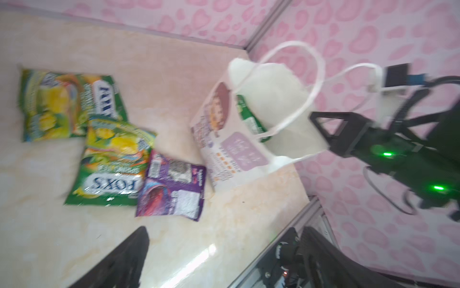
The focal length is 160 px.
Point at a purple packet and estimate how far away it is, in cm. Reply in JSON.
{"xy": [171, 194], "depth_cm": 36.5}
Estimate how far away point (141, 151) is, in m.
0.36
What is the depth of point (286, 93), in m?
0.36
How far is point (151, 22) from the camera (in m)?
0.51
